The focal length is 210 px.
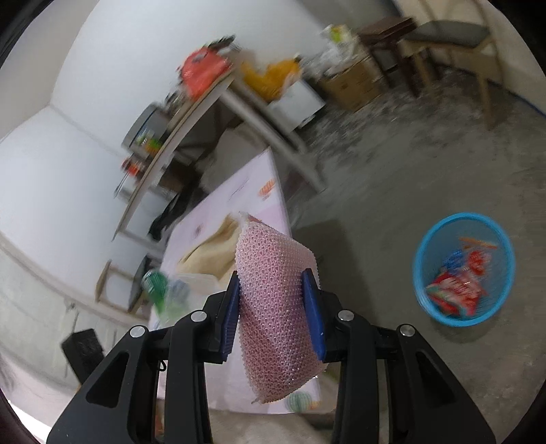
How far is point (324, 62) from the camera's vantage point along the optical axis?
105.7 cm

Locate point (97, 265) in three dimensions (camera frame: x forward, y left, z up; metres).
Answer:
(1.293, 1.430, -0.325)

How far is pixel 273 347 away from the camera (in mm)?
85

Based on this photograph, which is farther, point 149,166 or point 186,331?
point 149,166

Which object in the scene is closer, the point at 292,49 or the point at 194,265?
the point at 194,265

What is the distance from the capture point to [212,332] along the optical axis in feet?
0.232

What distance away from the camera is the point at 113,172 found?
5.949ft

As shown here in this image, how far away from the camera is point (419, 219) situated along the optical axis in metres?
0.594

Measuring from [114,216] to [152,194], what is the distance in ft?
1.599

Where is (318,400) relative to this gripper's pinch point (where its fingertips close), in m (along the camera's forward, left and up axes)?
(0.029, -0.049, -0.143)

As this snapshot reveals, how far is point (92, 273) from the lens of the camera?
4.046 ft

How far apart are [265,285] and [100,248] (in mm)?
1939

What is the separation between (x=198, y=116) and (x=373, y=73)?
3.735 ft

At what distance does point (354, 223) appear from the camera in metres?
0.801

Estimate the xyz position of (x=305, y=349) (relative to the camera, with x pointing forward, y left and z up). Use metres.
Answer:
(0.088, -0.017, -0.059)

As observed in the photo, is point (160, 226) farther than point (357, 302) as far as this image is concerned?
Yes

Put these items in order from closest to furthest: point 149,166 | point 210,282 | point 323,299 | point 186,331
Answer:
point 186,331, point 323,299, point 210,282, point 149,166

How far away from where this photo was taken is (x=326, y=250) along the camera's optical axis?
0.839 m

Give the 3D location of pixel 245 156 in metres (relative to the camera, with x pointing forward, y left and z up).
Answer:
(1.365, 0.168, 0.468)

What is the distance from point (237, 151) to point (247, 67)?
72.5 centimetres

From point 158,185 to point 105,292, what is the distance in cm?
105.7

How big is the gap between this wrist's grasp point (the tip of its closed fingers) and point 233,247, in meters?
0.261

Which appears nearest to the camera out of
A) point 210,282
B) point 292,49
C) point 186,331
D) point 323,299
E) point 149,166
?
point 186,331

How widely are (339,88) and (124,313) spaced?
2.164 meters

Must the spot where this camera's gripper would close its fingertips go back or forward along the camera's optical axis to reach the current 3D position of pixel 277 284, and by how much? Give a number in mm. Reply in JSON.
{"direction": "back", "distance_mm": 30}

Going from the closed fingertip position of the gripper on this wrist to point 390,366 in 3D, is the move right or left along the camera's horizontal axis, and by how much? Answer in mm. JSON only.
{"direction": "right", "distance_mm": 44}

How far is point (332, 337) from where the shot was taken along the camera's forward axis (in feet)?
0.224
